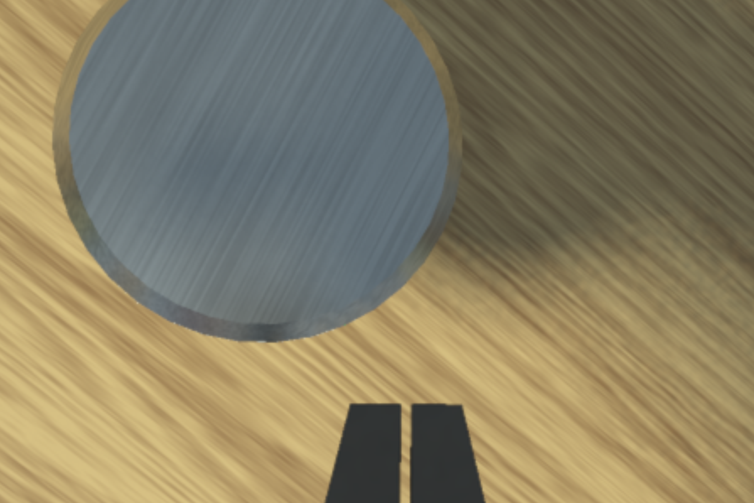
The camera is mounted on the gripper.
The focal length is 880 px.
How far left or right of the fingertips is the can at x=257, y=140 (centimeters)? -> Left 3.1 centimeters
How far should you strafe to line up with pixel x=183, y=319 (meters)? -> Left 0.046 meters
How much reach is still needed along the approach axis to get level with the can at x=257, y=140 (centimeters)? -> Approximately 8.9 centimeters
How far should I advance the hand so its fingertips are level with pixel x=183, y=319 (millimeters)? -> Approximately 70 millimeters
